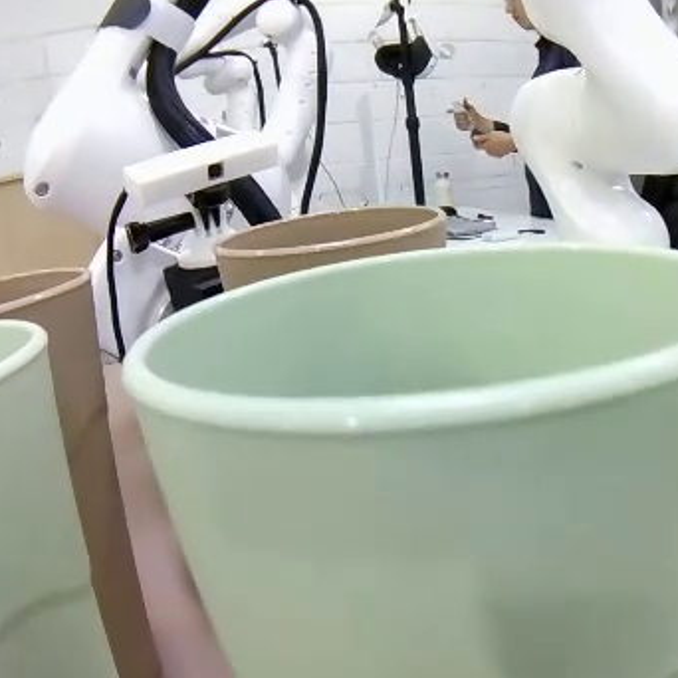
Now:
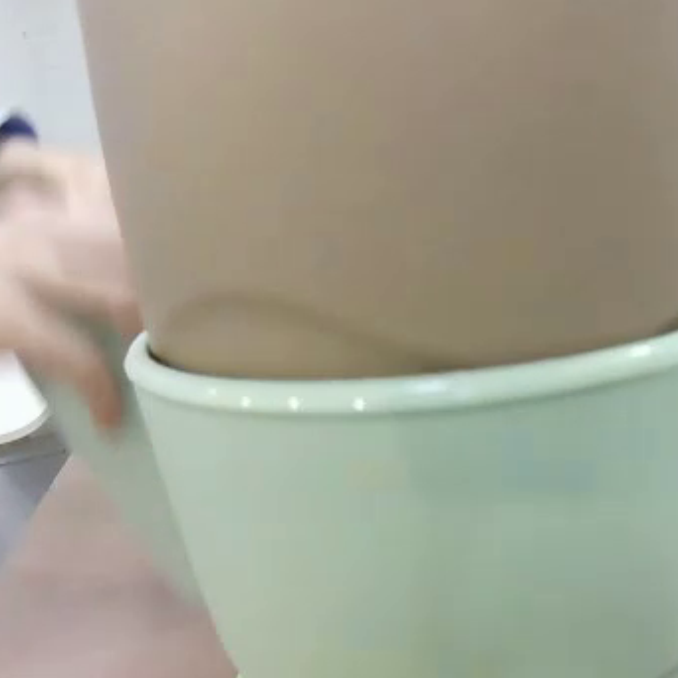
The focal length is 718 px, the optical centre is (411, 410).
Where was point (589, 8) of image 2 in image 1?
out of view
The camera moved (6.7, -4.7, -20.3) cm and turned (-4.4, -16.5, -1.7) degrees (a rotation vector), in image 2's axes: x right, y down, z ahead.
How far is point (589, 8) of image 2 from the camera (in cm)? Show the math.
In image 1: out of view, so can't triangulate
Depth ≈ 4.9 cm
